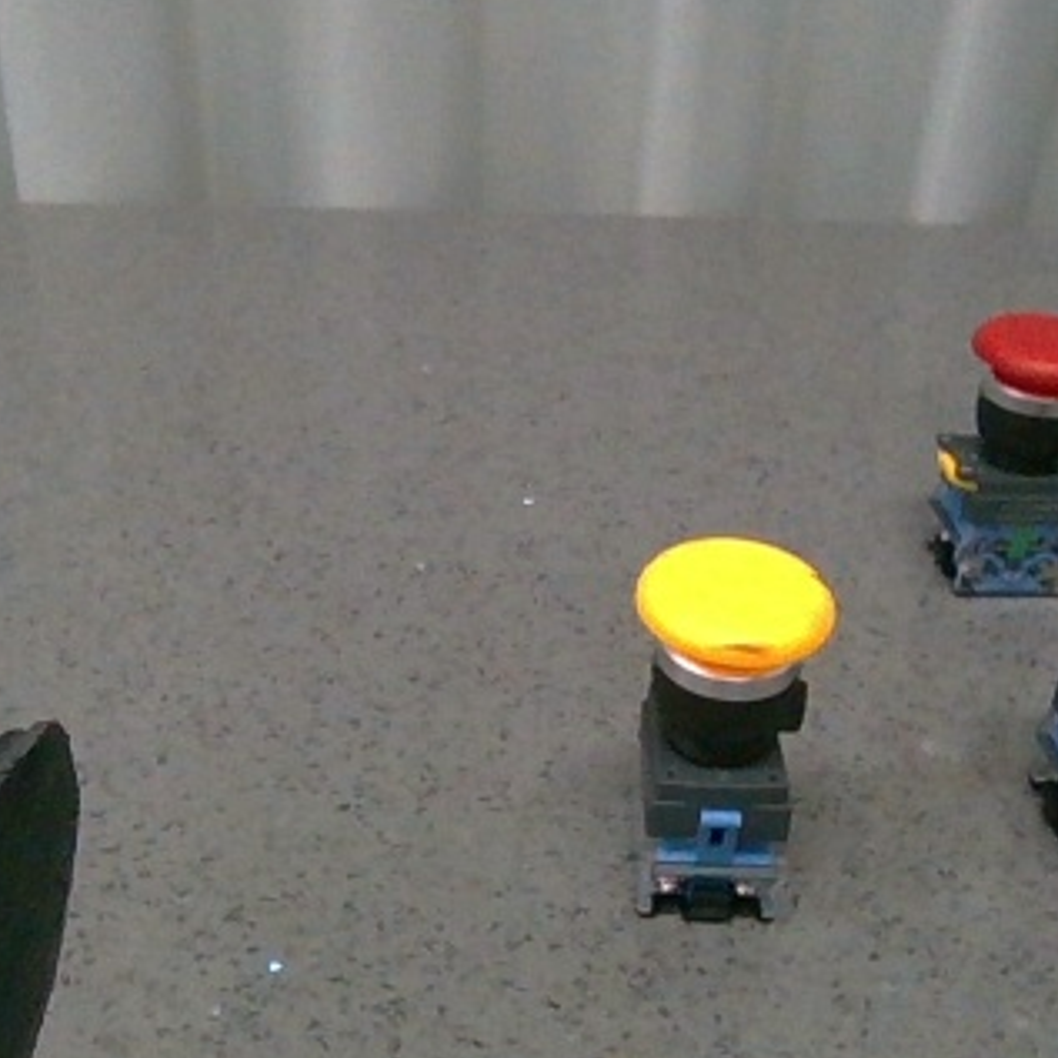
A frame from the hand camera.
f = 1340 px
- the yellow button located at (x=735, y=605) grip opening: 3.8 centimeters
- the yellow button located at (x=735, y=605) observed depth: 25.6 centimeters
